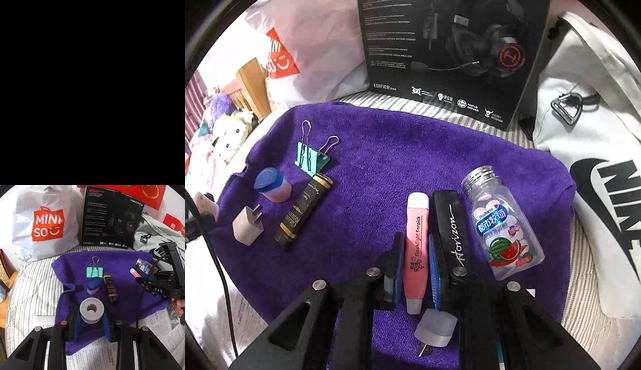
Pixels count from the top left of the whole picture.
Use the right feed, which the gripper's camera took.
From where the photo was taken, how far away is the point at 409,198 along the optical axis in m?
0.133

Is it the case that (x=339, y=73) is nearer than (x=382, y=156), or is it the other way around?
(x=382, y=156)

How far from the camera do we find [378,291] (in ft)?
0.232

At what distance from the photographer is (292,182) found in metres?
0.153

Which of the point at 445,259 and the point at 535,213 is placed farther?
the point at 535,213

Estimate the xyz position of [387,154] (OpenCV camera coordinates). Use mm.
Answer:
(-28, -39, 167)

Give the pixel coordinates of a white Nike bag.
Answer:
[598,159]

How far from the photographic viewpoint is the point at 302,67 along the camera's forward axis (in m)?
0.147

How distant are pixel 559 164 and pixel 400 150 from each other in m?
0.155

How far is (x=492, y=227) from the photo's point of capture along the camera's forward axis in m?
0.107

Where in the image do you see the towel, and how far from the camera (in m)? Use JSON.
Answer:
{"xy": [384, 171], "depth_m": 0.158}

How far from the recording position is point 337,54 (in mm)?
163

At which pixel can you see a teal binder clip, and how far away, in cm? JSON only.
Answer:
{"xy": [310, 159], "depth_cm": 15.0}

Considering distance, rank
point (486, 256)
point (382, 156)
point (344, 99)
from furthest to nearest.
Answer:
point (344, 99), point (382, 156), point (486, 256)

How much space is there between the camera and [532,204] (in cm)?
13.3

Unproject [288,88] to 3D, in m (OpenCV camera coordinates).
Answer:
(-0.199, -0.162, 0.179)

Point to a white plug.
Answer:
(246,226)

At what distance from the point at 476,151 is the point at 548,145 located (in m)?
0.094

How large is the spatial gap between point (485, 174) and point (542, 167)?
6.2cm

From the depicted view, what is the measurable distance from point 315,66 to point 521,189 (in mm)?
285

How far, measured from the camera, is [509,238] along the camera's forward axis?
97mm

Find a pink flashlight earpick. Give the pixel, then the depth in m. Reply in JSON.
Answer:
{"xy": [417, 242], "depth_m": 0.116}

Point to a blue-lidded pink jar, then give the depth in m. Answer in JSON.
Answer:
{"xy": [272, 185], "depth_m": 0.119}
